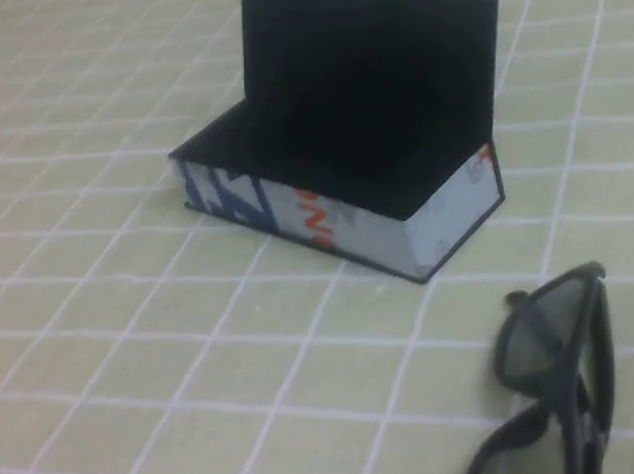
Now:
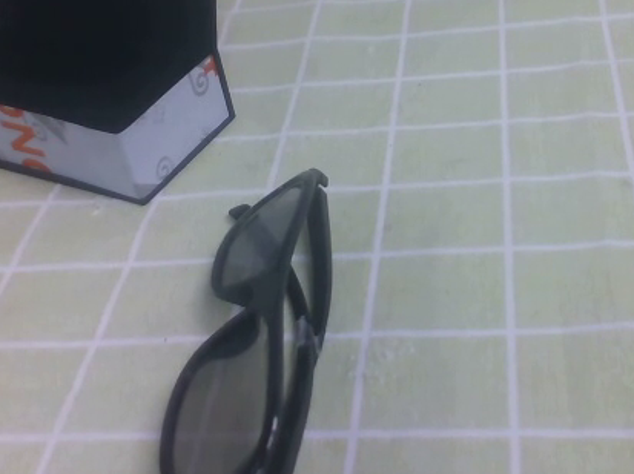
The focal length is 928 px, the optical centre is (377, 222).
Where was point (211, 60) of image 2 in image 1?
[486, 148]
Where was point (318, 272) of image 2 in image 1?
[600, 366]
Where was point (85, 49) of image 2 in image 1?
[372, 136]
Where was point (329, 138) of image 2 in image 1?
[601, 224]
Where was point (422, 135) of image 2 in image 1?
out of view
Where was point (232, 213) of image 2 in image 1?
[508, 299]
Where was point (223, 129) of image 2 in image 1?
[494, 211]
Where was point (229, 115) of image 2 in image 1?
[500, 197]
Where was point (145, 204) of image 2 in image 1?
[424, 284]
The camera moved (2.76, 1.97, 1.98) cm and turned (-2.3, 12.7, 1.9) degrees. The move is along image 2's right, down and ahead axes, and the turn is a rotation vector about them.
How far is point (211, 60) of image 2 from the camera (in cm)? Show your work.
Same point in image 1: (486, 148)
Lens distortion: small
Corrected for the turn = (486, 148) rotated by (2.3, -12.7, -1.9) degrees = (276, 110)
Disparity in x = 276 - 211 = 65 px
Pixels from centre = 276 - 377 = -101 px
Depth = (focal length * move right - pixels from centre * move ahead) / disparity = (928 * 2.76 - (-101) * 1.98) / 65 = (2561.28 - (-199.98)) / 65 = 2761.26 / 65 = 42.5 cm
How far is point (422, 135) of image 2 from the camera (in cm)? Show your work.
Same point in image 1: out of view, so can't triangulate
Depth by eye ≈ 41.8 cm
